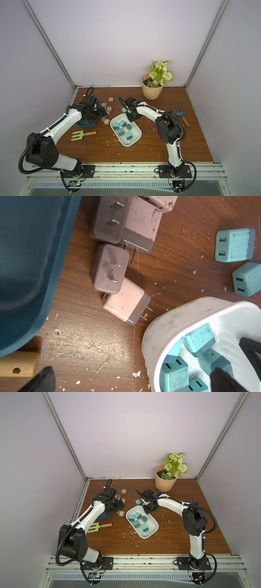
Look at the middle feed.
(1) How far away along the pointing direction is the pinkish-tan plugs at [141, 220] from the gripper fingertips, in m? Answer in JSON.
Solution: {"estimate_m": 0.106}
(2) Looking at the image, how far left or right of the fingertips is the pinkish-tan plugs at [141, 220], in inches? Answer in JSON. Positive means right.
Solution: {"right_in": 0.5}
